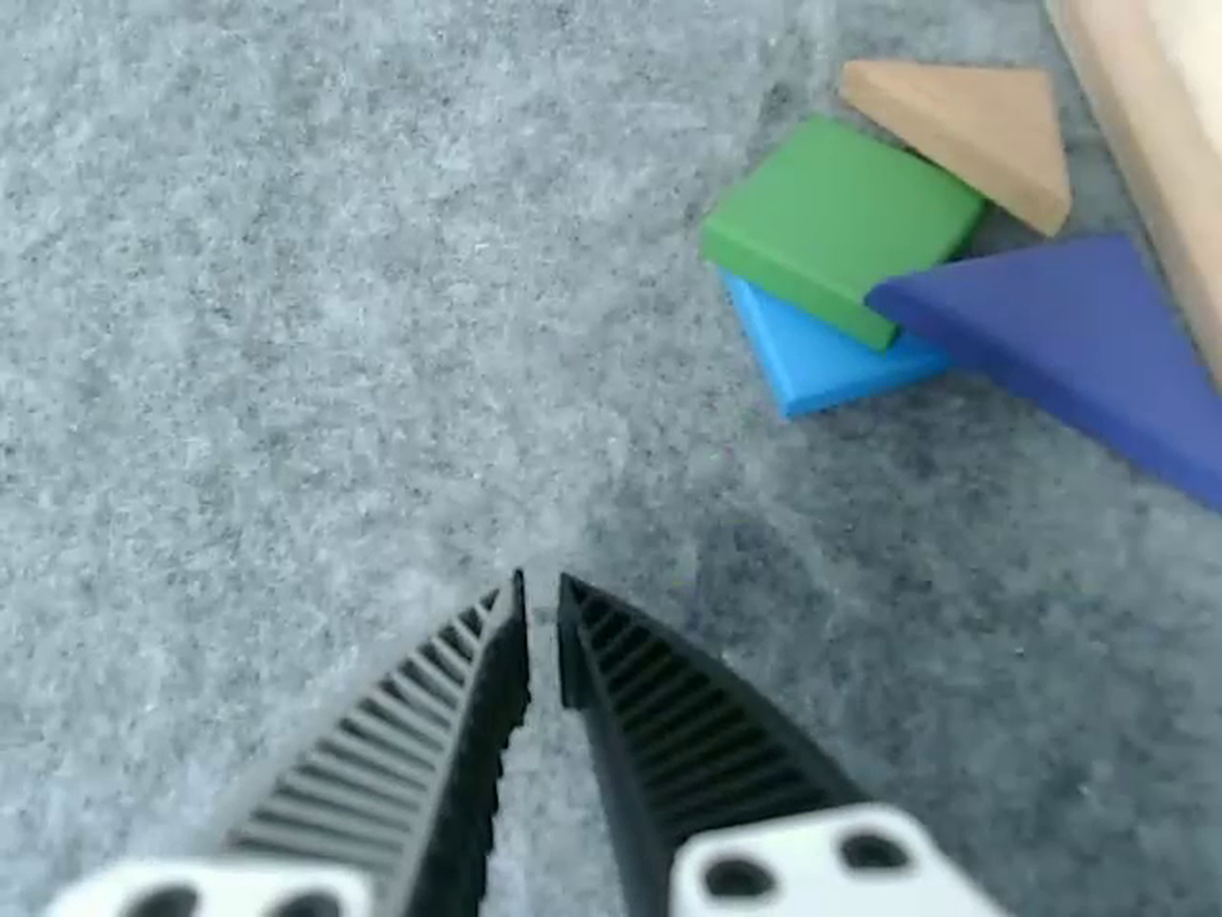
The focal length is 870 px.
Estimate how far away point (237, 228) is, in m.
0.17
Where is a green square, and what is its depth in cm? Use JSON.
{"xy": [841, 228], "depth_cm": 13.5}
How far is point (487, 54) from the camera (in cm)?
16.8
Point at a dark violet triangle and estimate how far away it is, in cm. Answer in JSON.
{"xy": [1070, 335], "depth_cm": 12.0}
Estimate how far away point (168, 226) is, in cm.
16.8
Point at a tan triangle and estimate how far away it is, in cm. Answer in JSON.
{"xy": [974, 125], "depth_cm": 13.6}
